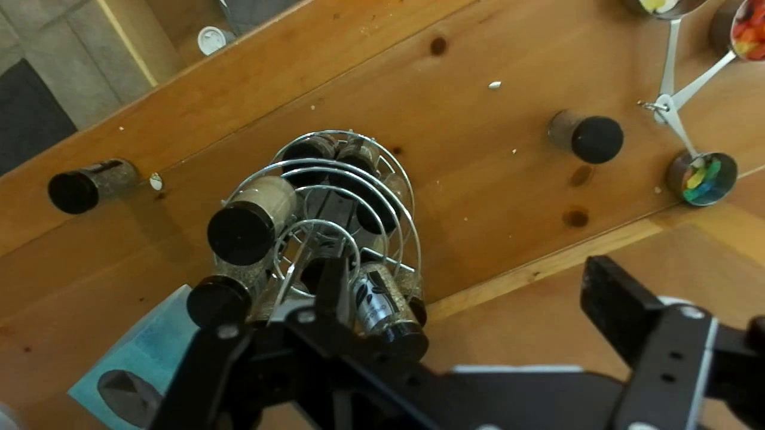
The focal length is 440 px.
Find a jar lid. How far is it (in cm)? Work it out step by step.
Location: (240, 227)
Endpoints: (218, 210), (264, 256)
Size in pixels = sqrt((264 - 218)^2 + (256 - 210)^2) = 65 px
True size ≈ 4.0 cm
Distance = focal length * true size / size in pixels = 440 * 4.0 / 65 = 27.1 cm
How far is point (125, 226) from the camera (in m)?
0.541
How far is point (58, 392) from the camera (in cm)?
62.6
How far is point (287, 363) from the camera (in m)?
0.113
